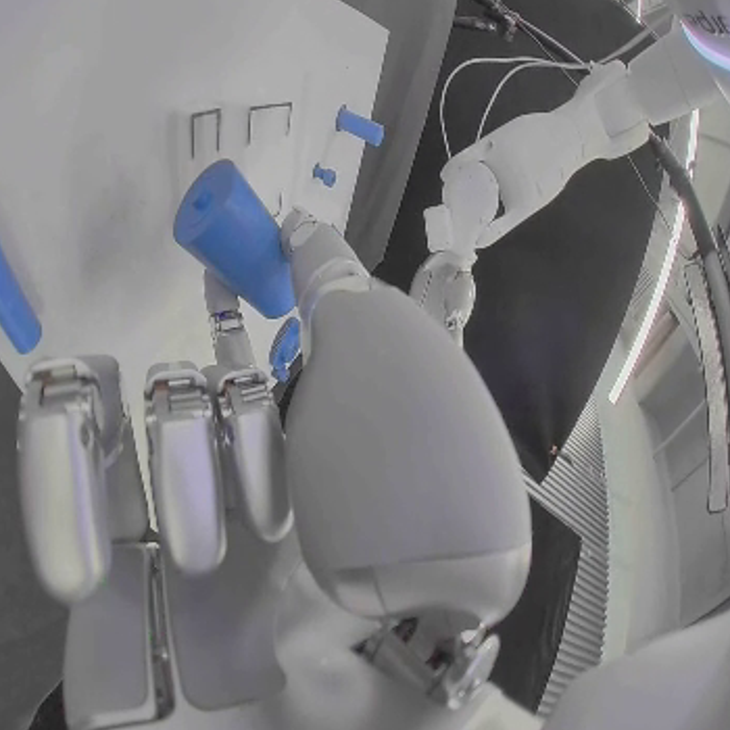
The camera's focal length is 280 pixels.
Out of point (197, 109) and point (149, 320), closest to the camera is point (197, 109).
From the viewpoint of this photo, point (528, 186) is 30.4 cm away.
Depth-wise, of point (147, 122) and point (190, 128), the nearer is point (147, 122).
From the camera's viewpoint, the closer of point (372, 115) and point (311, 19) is point (311, 19).
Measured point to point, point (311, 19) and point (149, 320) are 20.5 cm apart.
